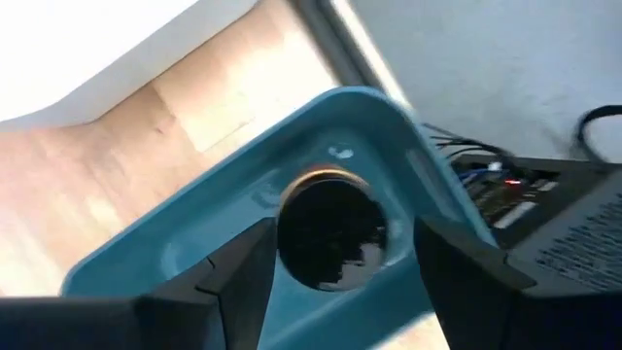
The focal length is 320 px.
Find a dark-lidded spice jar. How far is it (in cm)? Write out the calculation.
Location: (331, 231)
Opposite edges: (332, 180), (332, 291)
Size in pixels = 291 - 180 = 111 px
Physical size: about 4.5 cm
Distance from the camera = focal length * physical size / size in pixels = 320 * 4.5 / 111 = 13.0 cm
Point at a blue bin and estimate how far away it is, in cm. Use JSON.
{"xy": [127, 262], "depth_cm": 19.1}
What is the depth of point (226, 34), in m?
0.213
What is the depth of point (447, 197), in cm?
15.7
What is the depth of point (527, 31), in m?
1.009
